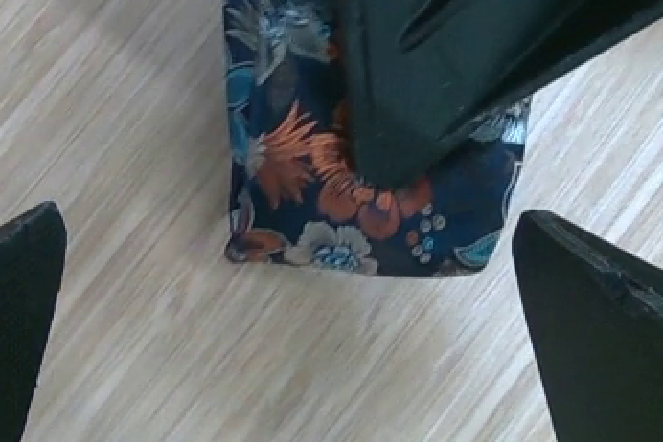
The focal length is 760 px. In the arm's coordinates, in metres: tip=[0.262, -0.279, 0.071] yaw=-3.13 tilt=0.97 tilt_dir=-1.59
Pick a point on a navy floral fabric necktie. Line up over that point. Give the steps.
Navy floral fabric necktie: pixel (303, 211)
Where the gripper would land: (293, 220)
Offset right in the picture ~ 0.002 m
Offset up in the picture ~ 0.002 m
Picture right, in the arm's axes = (cos(yaw), sin(yaw)) = (cos(-3.13), sin(-3.13)) = (-1.000, -0.012)
Picture up, in the arm's axes = (-sin(yaw), cos(yaw)) = (0.012, -1.000)
Move = offset right * picture right + offset up * picture up = 0.002 * (-1.000, -0.012) + 0.002 * (0.012, -1.000) = (-0.002, -0.002) m
Goal = tip + move = (0.262, -0.279) + (-0.002, -0.002) = (0.260, -0.281) m
Length of the move = sqrt((-0.002)**2 + (-0.002)**2) = 0.003 m
Lined up before the move (within 0.02 m)? 0.003 < 0.02, so yes
